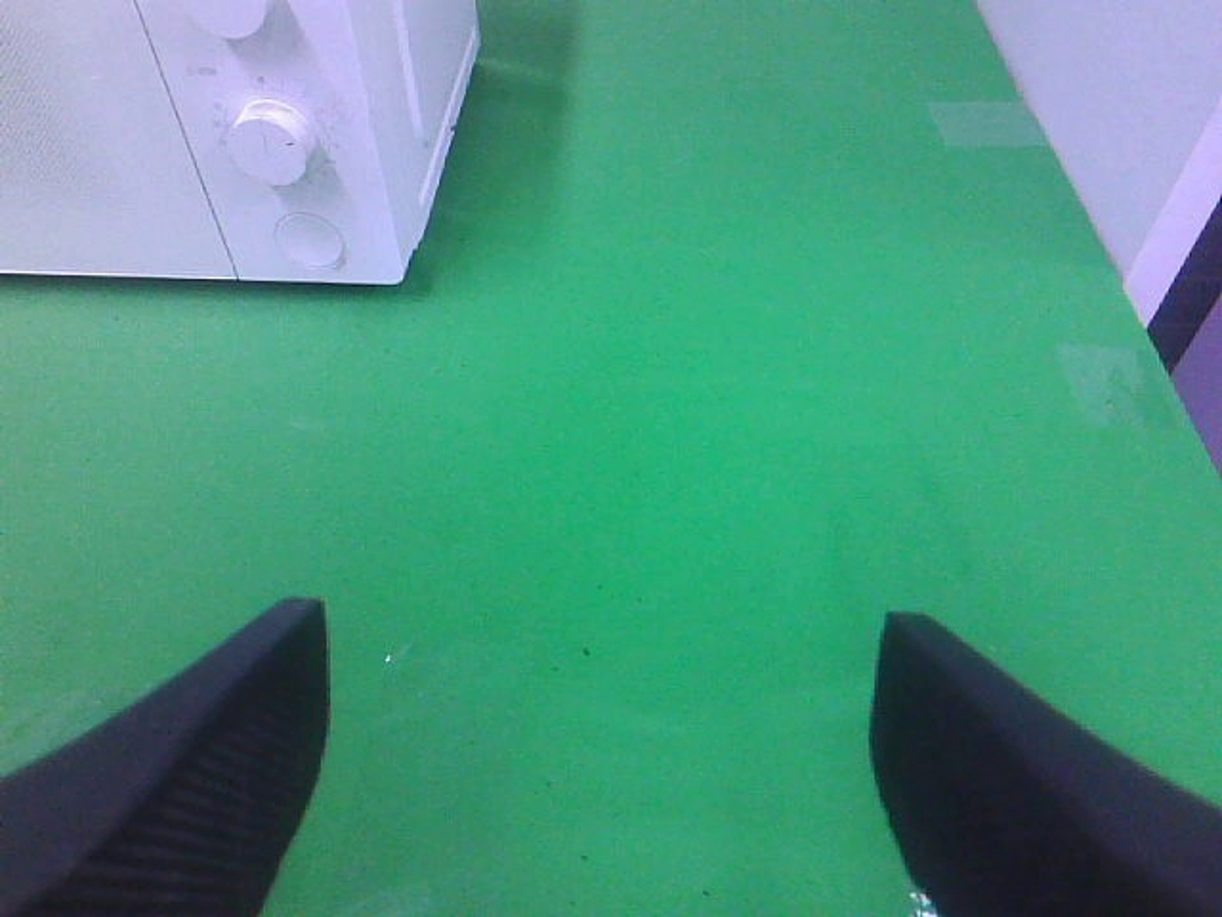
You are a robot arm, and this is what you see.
Prompt: Which way should I slide the picture under the crop box to centre the knob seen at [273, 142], right or left?
Response: right

Prompt: Pulling the knob toward the side edge of the photo it's closest to: right or left?
Response: left

